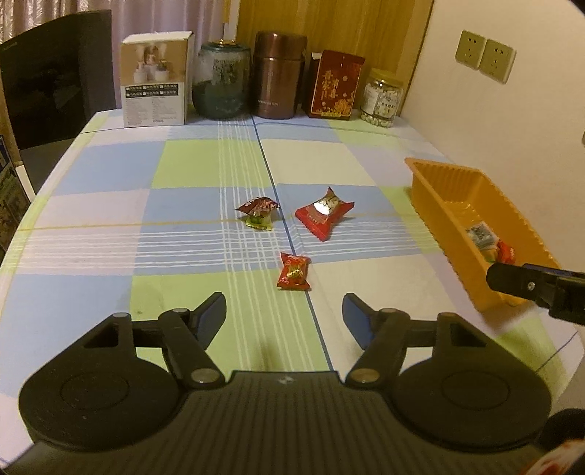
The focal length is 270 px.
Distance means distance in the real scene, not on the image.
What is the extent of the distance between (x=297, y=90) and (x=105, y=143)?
0.419 meters

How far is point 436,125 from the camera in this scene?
1.991 feet

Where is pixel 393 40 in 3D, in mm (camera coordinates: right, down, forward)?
(292, -513, 558)

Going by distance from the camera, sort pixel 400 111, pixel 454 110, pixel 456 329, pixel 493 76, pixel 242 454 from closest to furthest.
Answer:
pixel 242 454 < pixel 456 329 < pixel 493 76 < pixel 454 110 < pixel 400 111

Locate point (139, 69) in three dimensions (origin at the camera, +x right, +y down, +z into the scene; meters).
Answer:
(-0.269, -0.301, 0.391)

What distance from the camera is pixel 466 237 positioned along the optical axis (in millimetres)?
268

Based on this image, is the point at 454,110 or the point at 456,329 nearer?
the point at 456,329

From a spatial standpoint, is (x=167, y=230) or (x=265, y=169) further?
(x=265, y=169)

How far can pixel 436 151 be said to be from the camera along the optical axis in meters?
0.604

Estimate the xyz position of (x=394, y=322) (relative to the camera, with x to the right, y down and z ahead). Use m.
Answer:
(0.040, 0.033, 0.090)

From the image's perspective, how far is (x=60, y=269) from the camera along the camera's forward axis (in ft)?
0.756

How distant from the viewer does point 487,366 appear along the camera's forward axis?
5.2 cm

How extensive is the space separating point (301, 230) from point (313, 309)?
108mm

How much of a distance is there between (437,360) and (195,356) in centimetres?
6.7

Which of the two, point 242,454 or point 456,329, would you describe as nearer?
point 242,454

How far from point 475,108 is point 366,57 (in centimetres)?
30.8

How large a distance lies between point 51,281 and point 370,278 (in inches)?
14.22

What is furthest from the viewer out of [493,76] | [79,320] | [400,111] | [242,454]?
[400,111]

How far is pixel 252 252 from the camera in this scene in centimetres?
30.0

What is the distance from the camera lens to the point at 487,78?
0.411 metres

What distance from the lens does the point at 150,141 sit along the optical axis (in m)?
0.440

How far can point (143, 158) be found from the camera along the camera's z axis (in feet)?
1.303

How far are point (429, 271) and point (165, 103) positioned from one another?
0.532 metres
